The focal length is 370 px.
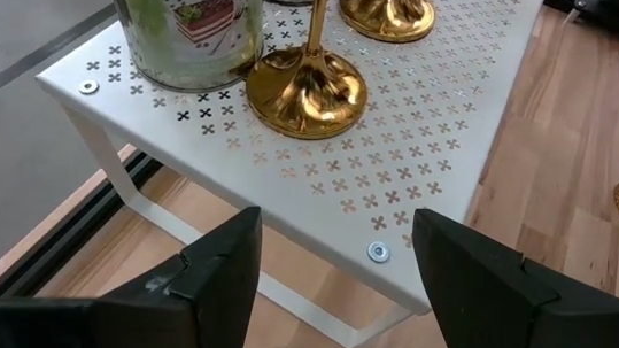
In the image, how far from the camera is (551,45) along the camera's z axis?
1.704ft

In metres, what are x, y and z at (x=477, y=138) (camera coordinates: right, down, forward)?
(0.092, -0.020, 0.204)

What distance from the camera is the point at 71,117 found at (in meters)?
0.23

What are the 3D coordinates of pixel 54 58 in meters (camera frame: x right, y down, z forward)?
(-1.099, -0.500, 1.569)

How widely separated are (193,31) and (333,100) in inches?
3.02

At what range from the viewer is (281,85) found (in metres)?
0.20

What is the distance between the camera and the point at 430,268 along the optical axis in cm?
9.5

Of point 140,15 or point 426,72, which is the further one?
point 426,72

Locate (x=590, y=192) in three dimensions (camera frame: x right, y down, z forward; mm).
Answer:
(295, 19, 389)

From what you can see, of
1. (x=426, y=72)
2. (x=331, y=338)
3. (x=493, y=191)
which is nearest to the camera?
(x=426, y=72)

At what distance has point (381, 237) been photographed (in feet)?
0.55

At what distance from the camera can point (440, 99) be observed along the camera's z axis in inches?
8.56

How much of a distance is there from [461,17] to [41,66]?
71.48 inches

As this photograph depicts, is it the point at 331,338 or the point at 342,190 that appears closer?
the point at 342,190

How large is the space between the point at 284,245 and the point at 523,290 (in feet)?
0.90

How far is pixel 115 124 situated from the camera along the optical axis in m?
0.19

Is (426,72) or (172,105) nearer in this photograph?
(172,105)

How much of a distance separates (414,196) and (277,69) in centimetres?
10.0

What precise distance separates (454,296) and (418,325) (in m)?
0.24

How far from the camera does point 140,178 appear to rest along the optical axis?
34.3 centimetres

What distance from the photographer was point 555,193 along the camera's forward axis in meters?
0.38

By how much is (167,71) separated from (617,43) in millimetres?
641

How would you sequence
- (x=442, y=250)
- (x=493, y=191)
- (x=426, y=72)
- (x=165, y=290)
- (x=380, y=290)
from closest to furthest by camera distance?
(x=165, y=290) < (x=442, y=250) < (x=380, y=290) < (x=426, y=72) < (x=493, y=191)
